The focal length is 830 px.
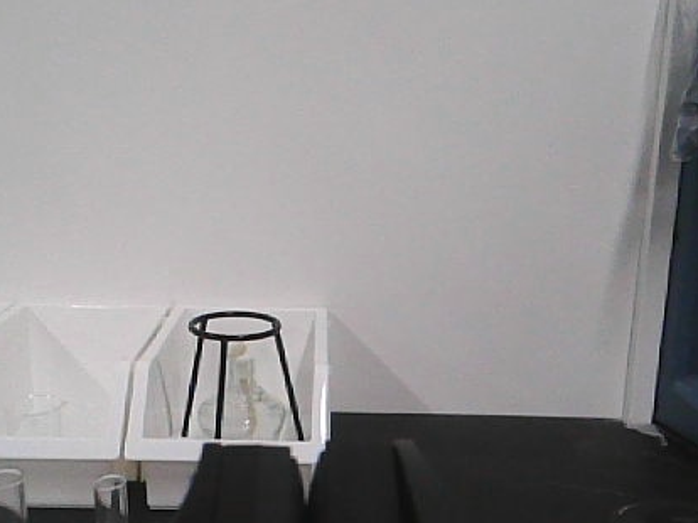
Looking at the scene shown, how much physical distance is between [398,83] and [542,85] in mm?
137

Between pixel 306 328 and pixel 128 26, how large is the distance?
0.339 m

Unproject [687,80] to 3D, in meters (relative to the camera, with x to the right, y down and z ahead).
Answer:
(0.303, -0.163, 0.776)

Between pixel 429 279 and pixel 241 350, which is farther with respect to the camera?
pixel 429 279

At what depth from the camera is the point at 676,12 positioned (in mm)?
793

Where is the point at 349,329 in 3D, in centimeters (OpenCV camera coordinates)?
(0.1, 7.1, 85.8)

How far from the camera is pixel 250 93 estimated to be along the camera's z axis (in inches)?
31.66

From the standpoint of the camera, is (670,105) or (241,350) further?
(670,105)

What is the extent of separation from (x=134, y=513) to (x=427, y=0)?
20.81 inches

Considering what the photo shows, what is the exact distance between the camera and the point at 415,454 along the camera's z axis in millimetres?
111

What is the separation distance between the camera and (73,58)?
2.587 ft

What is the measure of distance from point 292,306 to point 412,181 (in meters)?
0.175

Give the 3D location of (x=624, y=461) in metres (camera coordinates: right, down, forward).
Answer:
(0.254, 0.185, 0.784)

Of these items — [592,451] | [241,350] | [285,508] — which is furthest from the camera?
[592,451]

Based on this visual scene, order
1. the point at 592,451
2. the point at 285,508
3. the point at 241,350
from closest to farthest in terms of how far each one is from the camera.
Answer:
the point at 285,508
the point at 241,350
the point at 592,451

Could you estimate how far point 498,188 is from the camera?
0.836m

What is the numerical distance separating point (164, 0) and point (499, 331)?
465 millimetres

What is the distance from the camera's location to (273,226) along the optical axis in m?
0.832

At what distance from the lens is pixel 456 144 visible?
32.48 inches

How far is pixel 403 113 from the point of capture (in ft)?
2.678

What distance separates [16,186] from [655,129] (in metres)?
0.628

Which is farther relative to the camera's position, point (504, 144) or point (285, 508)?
point (504, 144)

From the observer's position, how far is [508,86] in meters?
0.817
